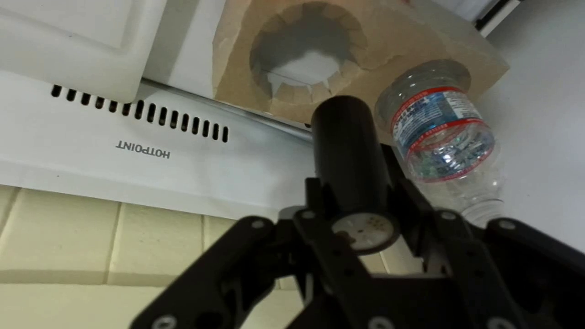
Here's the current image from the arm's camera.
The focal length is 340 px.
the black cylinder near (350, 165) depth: 16 centimetres.
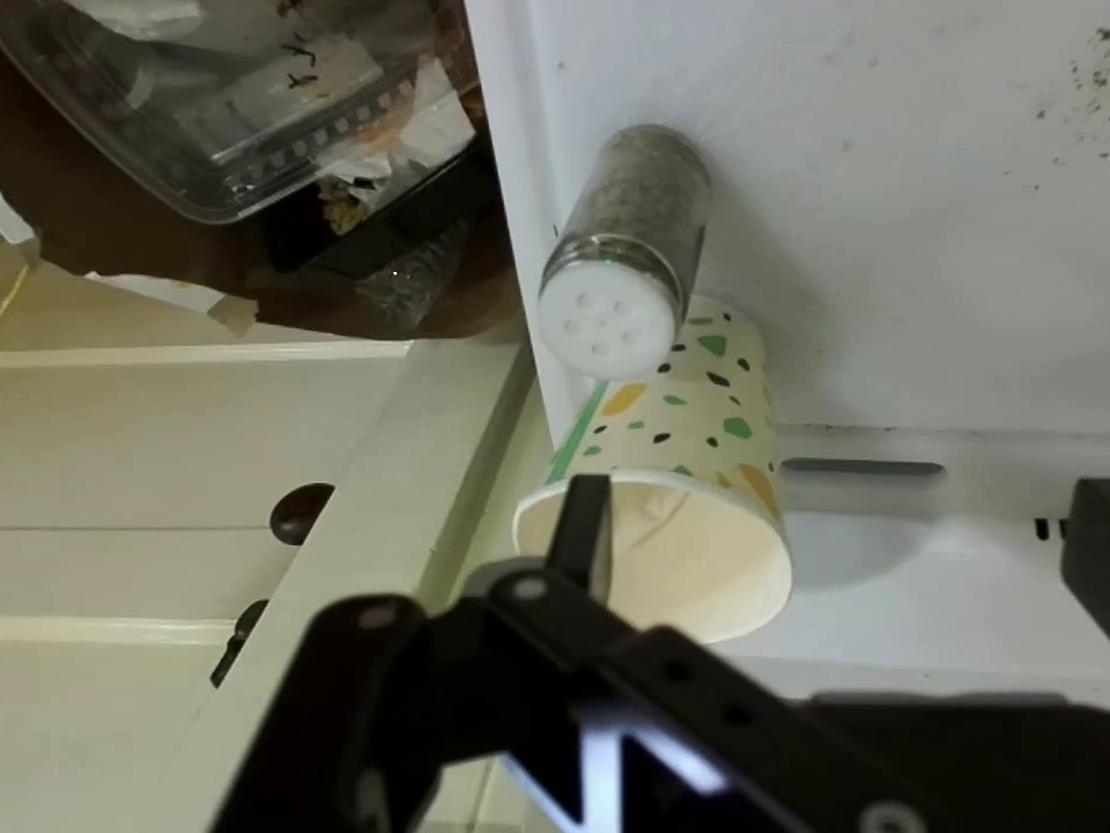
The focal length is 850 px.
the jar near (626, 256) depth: 23 centimetres.
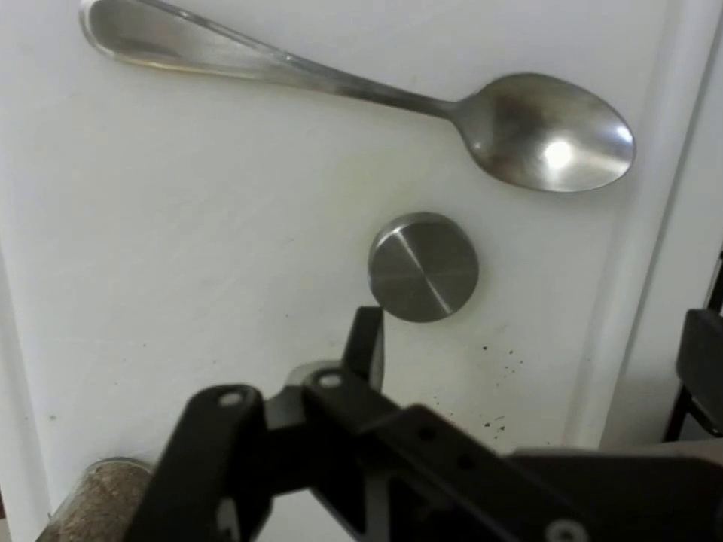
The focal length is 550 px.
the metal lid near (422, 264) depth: 22 centimetres.
